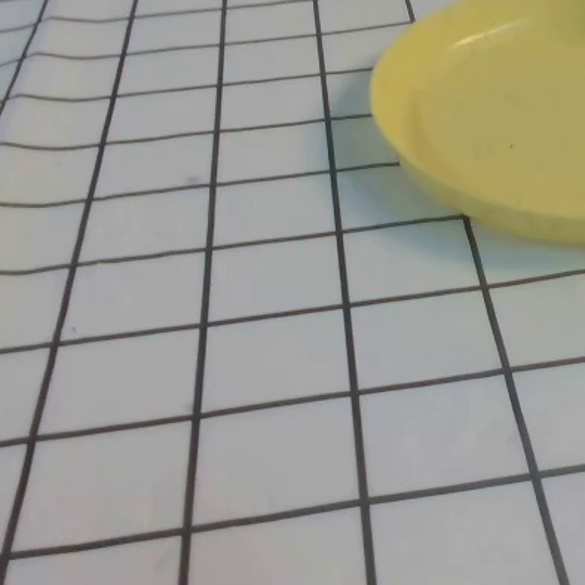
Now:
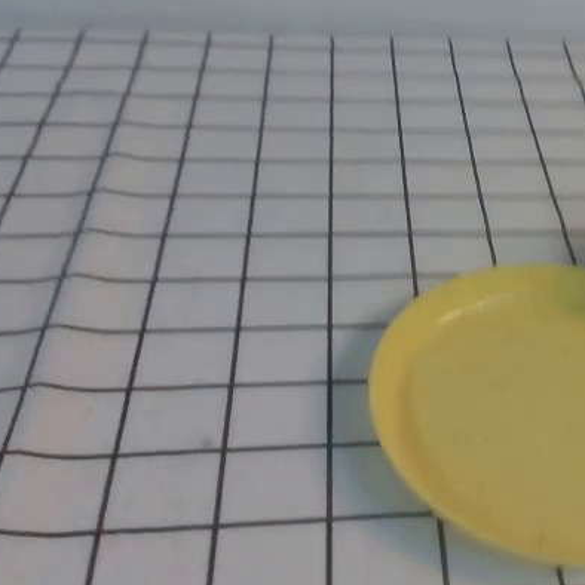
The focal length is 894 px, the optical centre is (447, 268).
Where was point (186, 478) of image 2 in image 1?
[172, 212]
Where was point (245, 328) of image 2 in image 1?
[228, 84]
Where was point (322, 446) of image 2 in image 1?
[325, 172]
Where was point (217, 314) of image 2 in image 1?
[196, 75]
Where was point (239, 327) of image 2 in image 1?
[221, 83]
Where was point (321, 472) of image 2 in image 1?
[325, 194]
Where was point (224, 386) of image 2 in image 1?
[209, 133]
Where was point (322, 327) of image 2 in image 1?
[315, 75]
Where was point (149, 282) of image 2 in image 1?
[118, 56]
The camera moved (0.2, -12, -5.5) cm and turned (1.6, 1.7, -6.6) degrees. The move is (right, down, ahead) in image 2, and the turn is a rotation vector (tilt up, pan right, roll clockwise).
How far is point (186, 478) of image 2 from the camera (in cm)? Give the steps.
Same point in image 1: (172, 212)
Lens distortion: small
Without the rotation = (172, 212) rotated by (-1.6, -1.7, 6.6) degrees = (150, 204)
Shift in y = 204 − 478 = -274 px
Pixels from centre = 204 − 268 = -64 px
Depth = (focal length × move down − pixels from centre × move ahead) / shift = (894 × (-12) − (-64) × (-5.5)) / (-274) = (-10728 − 352) / (-274) = -11080 / (-274) = 40.4 cm
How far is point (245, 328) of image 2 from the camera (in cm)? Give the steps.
Same point in image 1: (228, 84)
Lens distortion: small
Without the rotation = (228, 84) rotated by (-1.6, -1.7, 6.6) degrees = (222, 83)
Shift in y = 83 − 328 = -245 px
Pixels from centre = 83 − 268 = -185 px
Depth = (focal length × move down − pixels from centre × move ahead) / shift = (894 × (-12) − (-185) × (-5.5)) / (-245) = (-10728 − 1017.5) / (-245) = -11745.5 / (-245) = 47.9 cm
